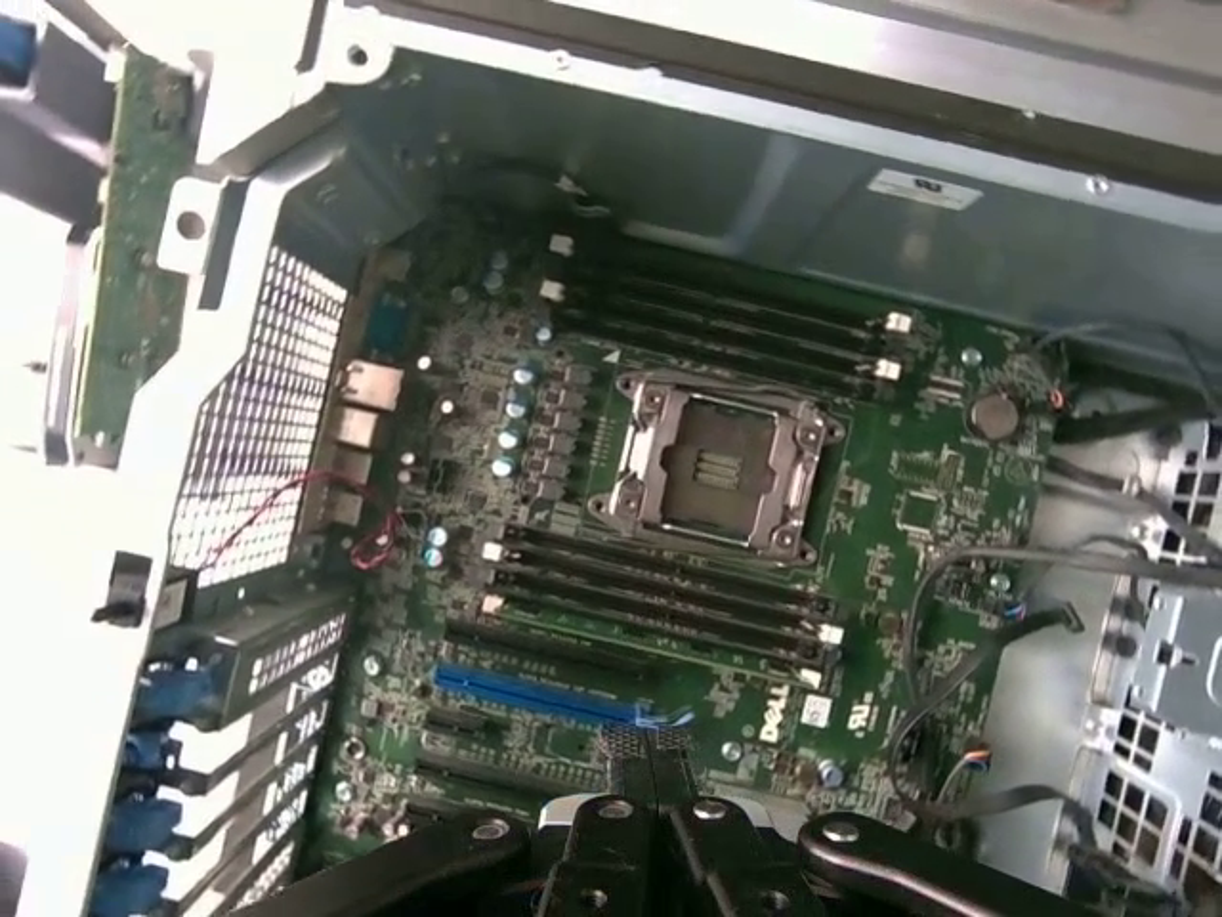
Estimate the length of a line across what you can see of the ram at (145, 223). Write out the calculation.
Real size ~ 16.3 cm
Edges: (114, 464), (167, 66)
Size in the image = sqrt((167 - 114)**2 + (464 - 66)**2) = 402 px
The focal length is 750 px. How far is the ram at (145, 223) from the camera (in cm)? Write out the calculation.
Depth = focal length * real size / size in the image = 750 * 16.3 / 402 = 30.4 cm
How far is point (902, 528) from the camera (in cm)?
33.5
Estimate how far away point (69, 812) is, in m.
0.188
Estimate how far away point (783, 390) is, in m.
0.332
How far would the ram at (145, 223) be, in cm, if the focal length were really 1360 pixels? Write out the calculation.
Depth = focal length * real size / size in the image = 1360 * 16.3 / 402 = 55.1 cm
